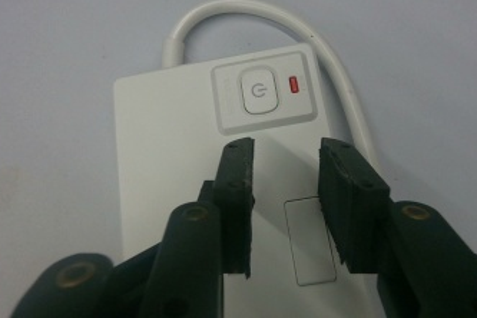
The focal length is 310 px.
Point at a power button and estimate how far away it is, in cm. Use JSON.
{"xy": [257, 90], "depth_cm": 12.0}
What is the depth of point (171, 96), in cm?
12.6
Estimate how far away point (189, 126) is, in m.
0.12
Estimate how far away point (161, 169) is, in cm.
12.0
